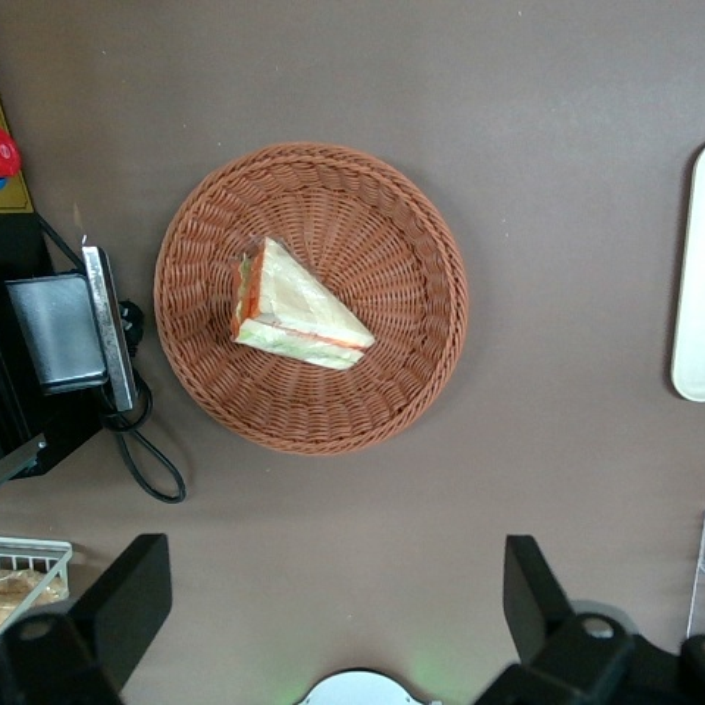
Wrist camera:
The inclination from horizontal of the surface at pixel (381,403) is 51°.
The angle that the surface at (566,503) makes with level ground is 0°.
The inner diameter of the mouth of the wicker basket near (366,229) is 27.4 centimetres.
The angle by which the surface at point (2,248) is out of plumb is 4°.
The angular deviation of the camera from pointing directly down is 15°.
